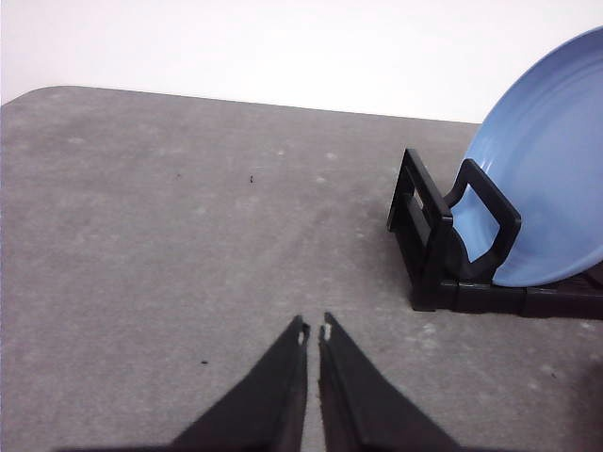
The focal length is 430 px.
Operator: Compare the depth of the surface at (494, 334) and the surface at (199, 391); which is closer to the camera?
Robot: surface at (199, 391)
Operator: Measured from the camera, is the surface at (14, 332) farther than the surface at (26, 395)? Write 1 for yes and 0 for no.
Robot: 1
Operator: Note to self: check how much farther the surface at (64, 148) is from the camera than the surface at (370, 297). (in m)
Robot: 0.166
Operator: Checking: how far is the surface at (183, 288) from my camera right now? (in m)
Robot: 0.312
